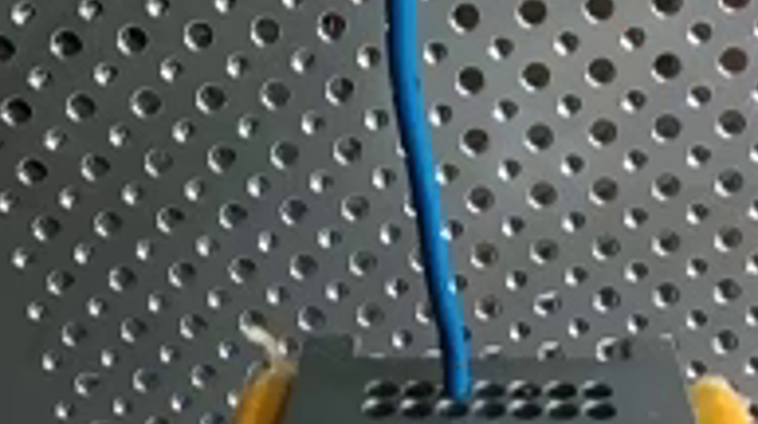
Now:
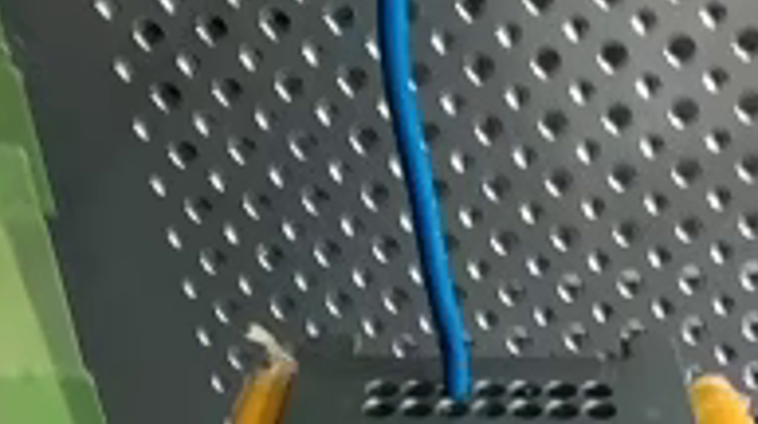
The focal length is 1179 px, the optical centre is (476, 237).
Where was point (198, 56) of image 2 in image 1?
[51, 73]
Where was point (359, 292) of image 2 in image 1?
[214, 314]
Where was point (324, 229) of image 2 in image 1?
[177, 250]
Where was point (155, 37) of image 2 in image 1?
[6, 52]
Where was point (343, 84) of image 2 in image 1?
[202, 103]
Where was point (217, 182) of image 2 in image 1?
[67, 202]
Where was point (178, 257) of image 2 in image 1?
[23, 278]
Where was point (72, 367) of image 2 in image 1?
out of view
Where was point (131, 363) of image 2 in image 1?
out of view
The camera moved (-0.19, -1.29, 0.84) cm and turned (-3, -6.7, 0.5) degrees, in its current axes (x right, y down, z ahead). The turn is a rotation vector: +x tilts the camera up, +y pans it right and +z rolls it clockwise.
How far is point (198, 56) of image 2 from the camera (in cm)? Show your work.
In image 1: (51, 73)
Lens distortion: small
Without the rotation = (51, 73) rotated by (3, 6.7, -0.5) degrees = (197, 19)
Parallax in y = 19 - 56 = -37 px
Pixels from centre = 19 - 237 = -218 px
Depth = (focal length * move down - pixels from centre * move ahead) / parallax = (1179 * (-1.29) - (-218) * 0.84) / (-37) = (-1520.91 - (-183.12)) / (-37) = -1337.79 / (-37) = 36.2 cm
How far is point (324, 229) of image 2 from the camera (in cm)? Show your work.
In image 1: (177, 250)
Lens distortion: small
Without the rotation = (177, 250) rotated by (3, 6.7, -0.5) degrees = (320, 191)
Parallax in y = 191 - 229 = -38 px
Pixels from centre = 191 - 237 = -46 px
Depth = (focal length * move down - pixels from centre * move ahead) / parallax = (1179 * (-1.29) - (-46) * 0.84) / (-38) = (-1520.91 - (-38.64)) / (-38) = -1482.27 / (-38) = 39.0 cm
